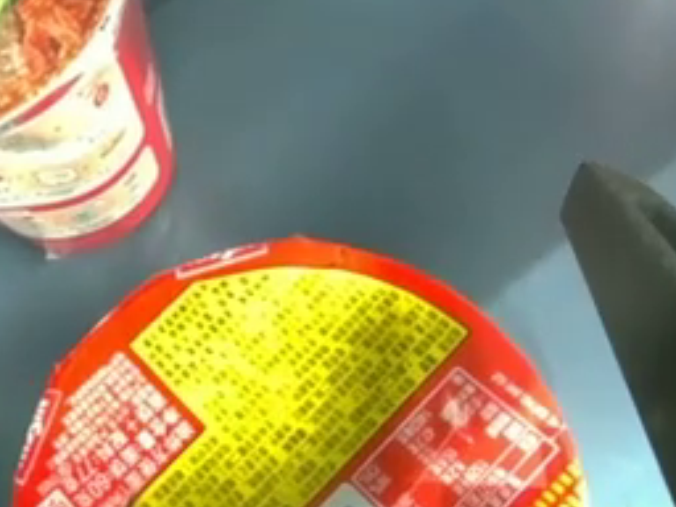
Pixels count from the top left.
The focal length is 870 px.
**Tell me the distance from the viewpoint to the surface at (468, 268). (in centimetres) Roughly is fine. Use a full sentence.**
The surface at (468, 268) sits 28 centimeters from the camera.

**Tell me which of the surface at (347, 167) and the surface at (497, 376) sits nearer to the lens. Use a full sentence.**
Of the surface at (347, 167) and the surface at (497, 376), the camera is closer to the surface at (497, 376).

**Is the camera closer to the surface at (212, 497) than to the surface at (650, 328)? Reply YES or NO.**
NO

**Distance of the surface at (458, 11) from the lens (centimetres)? Roughly is fine. Use a full sentence.**
From where the picture was taken, the surface at (458, 11) is about 32 centimeters away.

**Judge whether the surface at (592, 69) lies more than 70 centimeters away from the camera. Reply YES or NO.**
NO

**Estimate the real-world distance between the surface at (347, 167) and the surface at (650, 328). (in centimetres) Roughly is fine. Use a full sentence.**
Taking depth into account, the surface at (347, 167) and the surface at (650, 328) are 19 centimeters apart.

